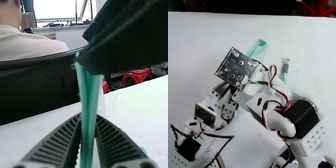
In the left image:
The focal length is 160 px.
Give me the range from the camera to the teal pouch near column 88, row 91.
approx. 10.8 cm
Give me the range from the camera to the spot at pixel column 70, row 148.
approx. 9.4 cm
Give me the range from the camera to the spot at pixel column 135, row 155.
approx. 8.1 cm
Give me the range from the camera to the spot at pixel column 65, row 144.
approx. 9.5 cm
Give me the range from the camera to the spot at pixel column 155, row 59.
approx. 4.8 cm
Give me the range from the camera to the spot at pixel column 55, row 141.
approx. 9.6 cm
